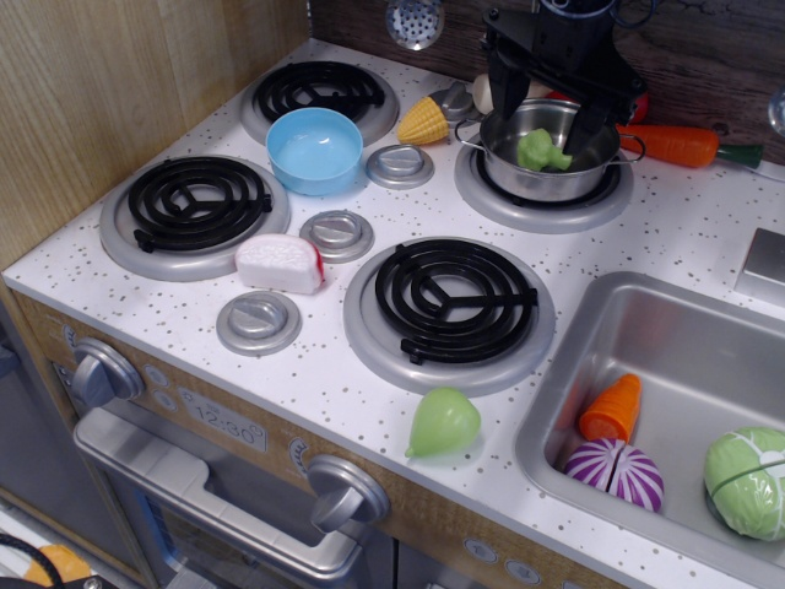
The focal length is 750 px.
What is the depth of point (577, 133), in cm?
44.9
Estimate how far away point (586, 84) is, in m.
0.435
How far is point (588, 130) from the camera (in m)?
0.440
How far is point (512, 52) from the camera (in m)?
0.441
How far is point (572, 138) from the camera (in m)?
0.457
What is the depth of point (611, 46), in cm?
42.2
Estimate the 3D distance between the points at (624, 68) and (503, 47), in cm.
7.2
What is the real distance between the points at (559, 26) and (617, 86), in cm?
4.8
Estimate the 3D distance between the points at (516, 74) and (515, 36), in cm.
3.5
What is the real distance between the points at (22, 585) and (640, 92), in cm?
37.2
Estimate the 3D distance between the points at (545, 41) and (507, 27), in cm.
3.2
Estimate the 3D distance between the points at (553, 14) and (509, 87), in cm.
8.8
